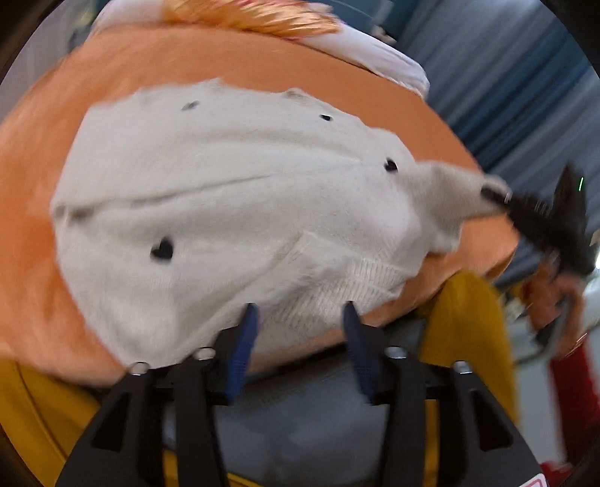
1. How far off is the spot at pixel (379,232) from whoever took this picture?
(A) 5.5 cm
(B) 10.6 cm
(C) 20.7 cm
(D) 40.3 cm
C
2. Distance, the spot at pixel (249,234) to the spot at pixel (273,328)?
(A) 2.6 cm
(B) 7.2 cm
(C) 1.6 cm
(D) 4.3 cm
B
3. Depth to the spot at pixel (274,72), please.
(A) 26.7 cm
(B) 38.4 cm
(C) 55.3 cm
B
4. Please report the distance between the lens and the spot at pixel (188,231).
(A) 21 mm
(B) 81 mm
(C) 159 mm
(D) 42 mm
C
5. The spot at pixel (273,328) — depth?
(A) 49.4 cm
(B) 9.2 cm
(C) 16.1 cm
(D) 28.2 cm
C
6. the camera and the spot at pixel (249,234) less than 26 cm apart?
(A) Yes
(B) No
A
